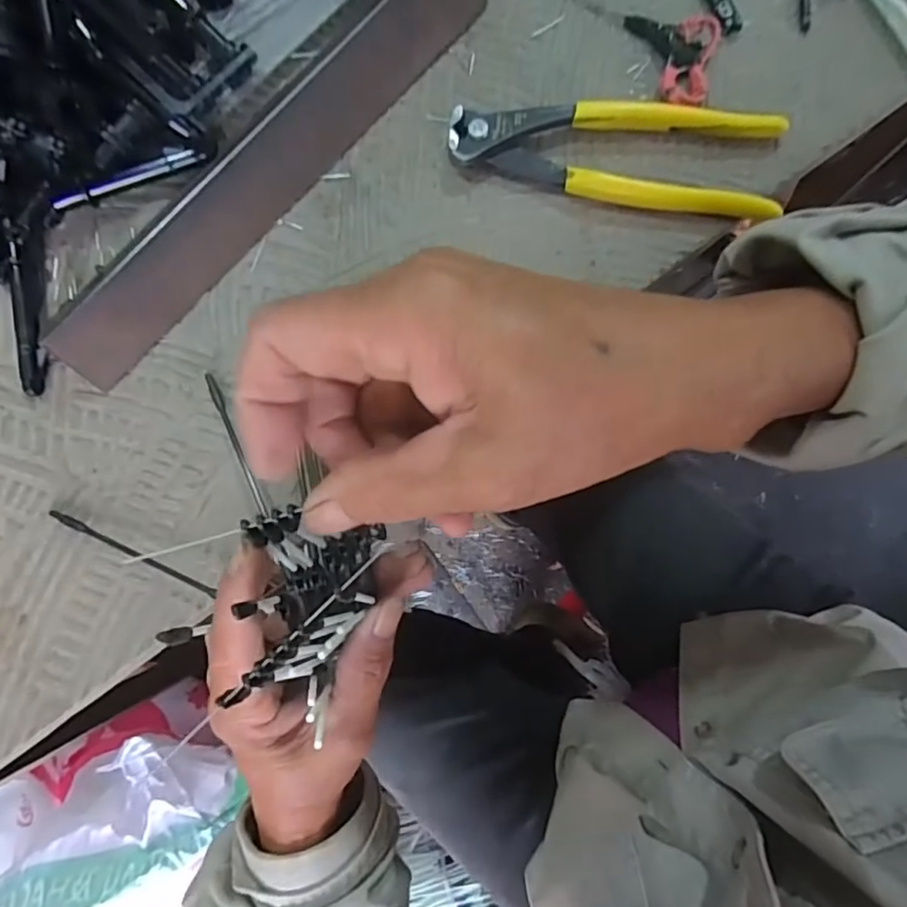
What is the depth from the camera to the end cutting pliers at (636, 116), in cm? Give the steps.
Edge pixels: (457, 105), (778, 138)
Physical size across the view ≈ 16.2 cm
Size in the image = √((778 − 457)² + (138 − 105)²) = 323 px
Focal length ≈ 610 px
Depth = focal length × physical size ÷ size in the image = 610 × 16.2 ÷ 323 = 30.6 cm
